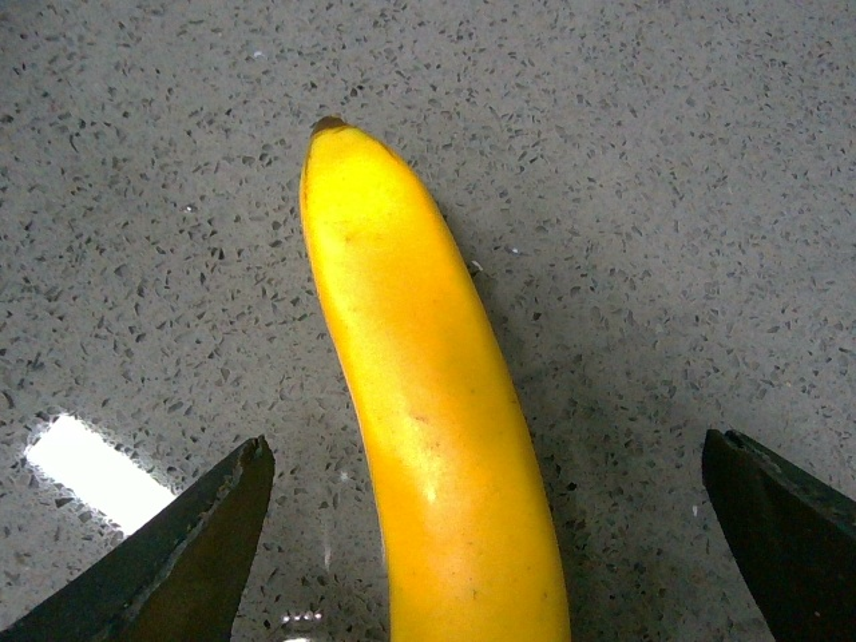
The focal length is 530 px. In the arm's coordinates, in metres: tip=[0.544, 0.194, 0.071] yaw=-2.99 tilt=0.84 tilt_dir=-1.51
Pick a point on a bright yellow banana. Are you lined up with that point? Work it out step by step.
Bright yellow banana: pixel (474, 562)
Spot straight below the gripper: (470, 446)
Error right in the picture ≈ 0.001 m
Error up in the picture ≈ -0.020 m
Picture right, in the arm's axes = (cos(yaw), sin(yaw)) = (cos(-2.99), sin(-2.99)) = (-0.989, -0.151)
Picture up, in the arm's axes = (-sin(yaw), cos(yaw)) = (0.151, -0.989)
Move = error right * picture right + error up * picture up = 0.001 * (-0.989, -0.151) + (-0.020) * (0.151, -0.989) = (-0.004, 0.020) m
Goal = tip + move = (0.544, 0.194) + (-0.004, 0.020) = (0.540, 0.214) m
Distance to move = sqrt((-0.004)^2 + 0.020^2) = 0.02040 m
Lined up (within 0.02 m)? 0.02040 >= 0.02, so no
